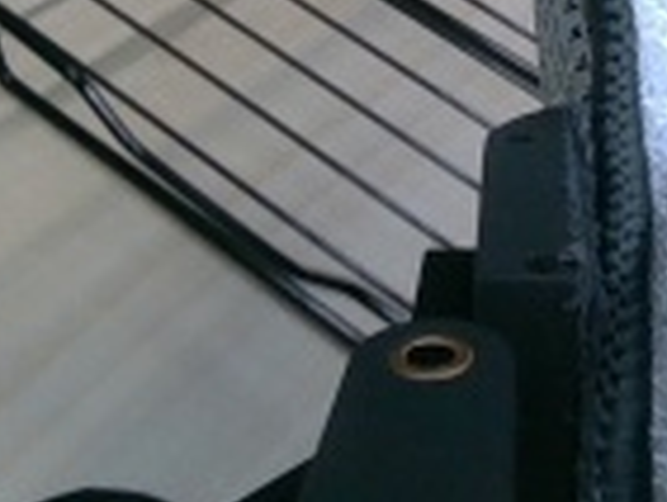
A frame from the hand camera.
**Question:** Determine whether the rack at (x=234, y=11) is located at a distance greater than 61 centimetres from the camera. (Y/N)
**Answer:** N

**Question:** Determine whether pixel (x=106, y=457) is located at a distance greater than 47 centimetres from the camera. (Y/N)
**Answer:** N

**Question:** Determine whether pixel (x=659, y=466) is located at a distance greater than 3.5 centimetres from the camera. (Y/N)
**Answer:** Y

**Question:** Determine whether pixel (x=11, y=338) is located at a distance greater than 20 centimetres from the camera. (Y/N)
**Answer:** Y

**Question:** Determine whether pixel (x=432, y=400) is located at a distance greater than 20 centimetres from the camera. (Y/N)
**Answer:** N

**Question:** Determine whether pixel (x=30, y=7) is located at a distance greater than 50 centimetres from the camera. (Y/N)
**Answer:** N

